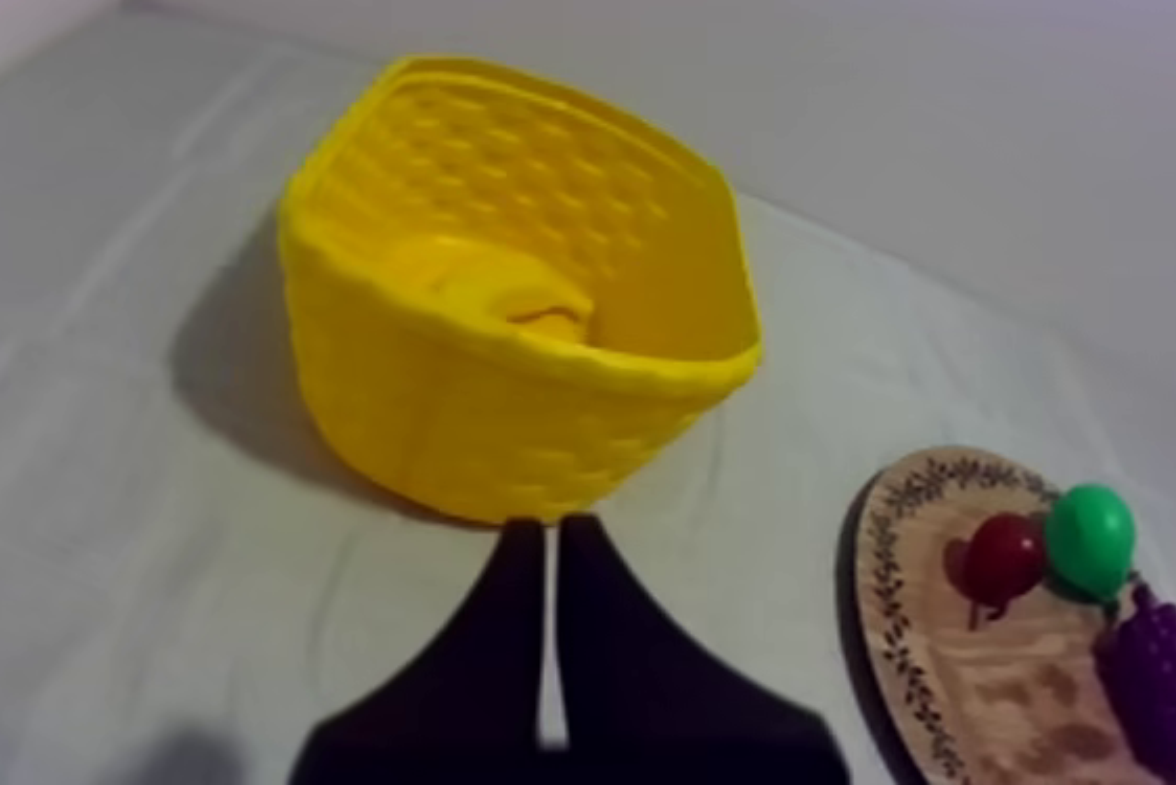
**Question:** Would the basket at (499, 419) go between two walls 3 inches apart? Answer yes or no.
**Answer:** No

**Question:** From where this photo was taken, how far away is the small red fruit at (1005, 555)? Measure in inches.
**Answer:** 15.6 inches

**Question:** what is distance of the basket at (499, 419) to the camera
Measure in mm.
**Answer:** 284 millimeters

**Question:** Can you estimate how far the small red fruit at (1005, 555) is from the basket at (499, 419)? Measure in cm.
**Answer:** 31.1 centimeters

